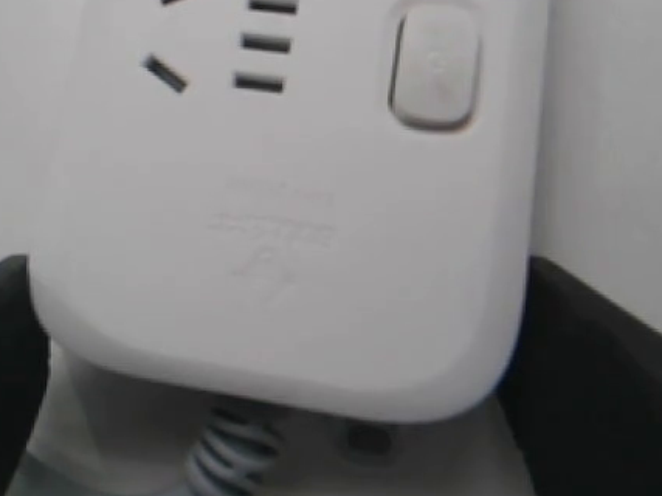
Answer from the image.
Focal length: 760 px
Query: Horizontally in the image, which side of the gripper is the switch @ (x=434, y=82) on?
Result: Right
Query: With the power strip as the goal, is the required motion of the switch to the left or to the right in the image?
Result: Left
Query: If the robot picked up the switch, which way would it have to carry it in the image to reach the power strip, down or up?
Result: Down
